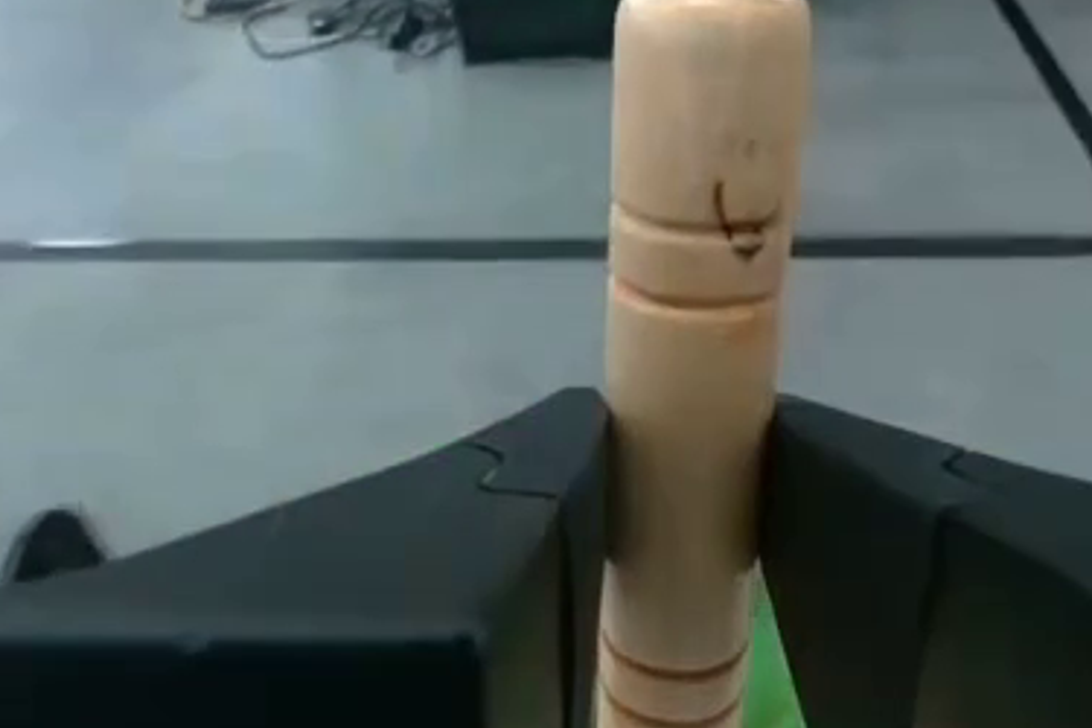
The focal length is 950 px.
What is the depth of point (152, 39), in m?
2.919
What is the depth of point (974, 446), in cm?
154.7
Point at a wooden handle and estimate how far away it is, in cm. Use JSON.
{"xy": [711, 30], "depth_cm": 8.3}
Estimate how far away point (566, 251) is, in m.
2.011
